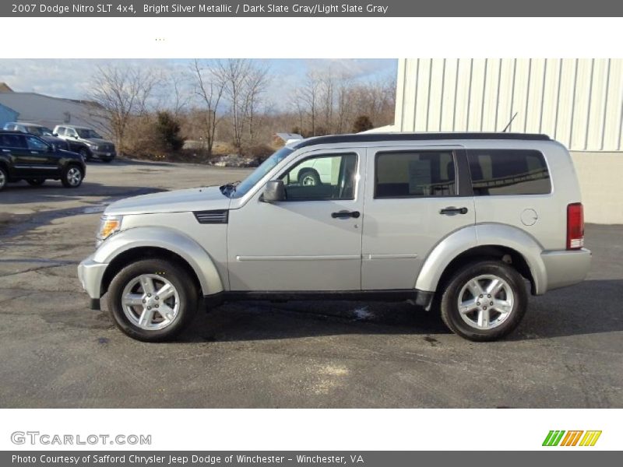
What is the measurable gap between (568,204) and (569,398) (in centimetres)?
191

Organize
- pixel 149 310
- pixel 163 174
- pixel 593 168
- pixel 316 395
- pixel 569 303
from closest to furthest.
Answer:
pixel 316 395
pixel 149 310
pixel 569 303
pixel 593 168
pixel 163 174

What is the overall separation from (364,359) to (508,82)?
10.3 metres

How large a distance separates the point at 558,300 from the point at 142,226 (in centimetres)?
491

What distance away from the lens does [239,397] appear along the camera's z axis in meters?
3.89

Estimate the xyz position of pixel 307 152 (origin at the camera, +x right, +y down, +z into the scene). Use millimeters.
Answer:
(-40, -763, 4977)

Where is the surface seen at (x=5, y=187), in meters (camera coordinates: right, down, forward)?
(-9.88, -1.50, 17.16)

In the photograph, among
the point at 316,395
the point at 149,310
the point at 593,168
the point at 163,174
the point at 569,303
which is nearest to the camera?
the point at 316,395

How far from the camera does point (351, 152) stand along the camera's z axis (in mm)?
4988

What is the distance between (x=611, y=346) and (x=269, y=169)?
11.9 ft

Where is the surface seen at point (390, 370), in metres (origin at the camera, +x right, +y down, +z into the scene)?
(0.65, 1.13, 4.37)

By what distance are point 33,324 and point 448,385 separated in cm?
408

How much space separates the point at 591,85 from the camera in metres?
12.3

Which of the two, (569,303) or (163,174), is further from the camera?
(163,174)

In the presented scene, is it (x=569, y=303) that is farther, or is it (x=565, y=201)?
(x=569, y=303)

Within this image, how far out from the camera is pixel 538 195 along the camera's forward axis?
16.4 feet

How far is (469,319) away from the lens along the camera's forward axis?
504 centimetres

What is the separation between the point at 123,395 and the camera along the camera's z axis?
12.8 ft

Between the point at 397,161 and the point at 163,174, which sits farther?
the point at 163,174

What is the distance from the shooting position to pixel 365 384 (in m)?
4.11

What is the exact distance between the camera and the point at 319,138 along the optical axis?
16.7ft

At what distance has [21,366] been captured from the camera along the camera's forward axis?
14.4 feet

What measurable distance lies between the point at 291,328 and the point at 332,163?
5.61 feet
